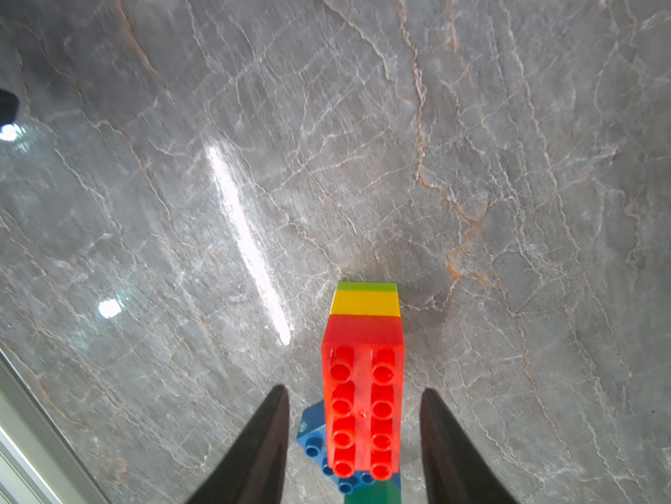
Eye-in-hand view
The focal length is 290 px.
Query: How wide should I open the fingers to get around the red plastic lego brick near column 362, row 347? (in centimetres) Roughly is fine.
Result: about 3 centimeters
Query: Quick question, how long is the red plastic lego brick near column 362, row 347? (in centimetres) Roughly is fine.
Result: about 6 centimeters
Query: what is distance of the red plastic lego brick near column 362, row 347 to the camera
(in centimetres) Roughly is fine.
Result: about 11 centimeters
